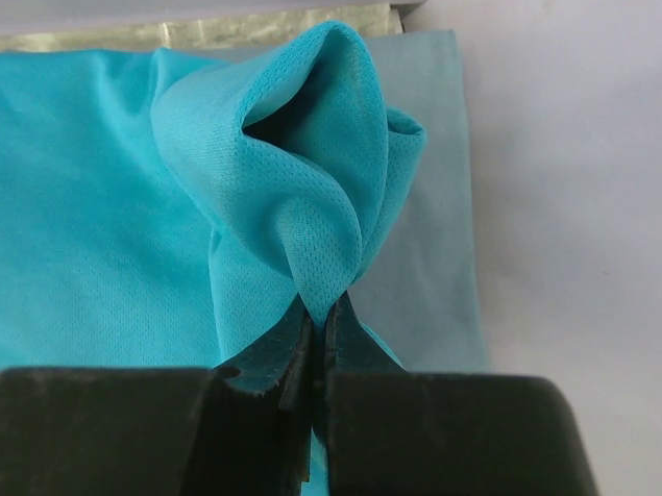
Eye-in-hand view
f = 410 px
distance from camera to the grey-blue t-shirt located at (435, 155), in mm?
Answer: Roughly 256 millimetres.
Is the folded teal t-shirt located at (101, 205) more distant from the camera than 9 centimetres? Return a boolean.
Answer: True
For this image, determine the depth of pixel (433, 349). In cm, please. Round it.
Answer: It's 26 centimetres away.
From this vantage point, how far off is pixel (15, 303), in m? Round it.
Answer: Pixel (15, 303) sits about 0.18 metres away.
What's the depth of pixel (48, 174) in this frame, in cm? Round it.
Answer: It's 18 centimetres away.
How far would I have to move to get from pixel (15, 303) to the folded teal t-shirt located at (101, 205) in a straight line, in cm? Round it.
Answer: The distance is about 6 centimetres.
